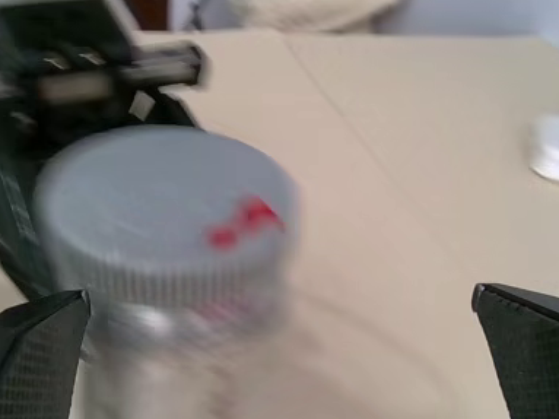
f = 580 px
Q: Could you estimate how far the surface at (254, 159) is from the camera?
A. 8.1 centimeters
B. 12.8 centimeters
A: B
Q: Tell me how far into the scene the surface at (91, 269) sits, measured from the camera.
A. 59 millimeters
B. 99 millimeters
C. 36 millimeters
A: B
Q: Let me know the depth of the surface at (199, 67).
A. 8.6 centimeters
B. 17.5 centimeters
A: B
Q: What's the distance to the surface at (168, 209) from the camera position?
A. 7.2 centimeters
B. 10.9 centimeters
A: B
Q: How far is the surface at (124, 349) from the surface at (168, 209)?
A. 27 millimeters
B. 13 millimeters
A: A
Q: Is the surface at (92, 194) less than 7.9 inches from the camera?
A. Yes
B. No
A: A
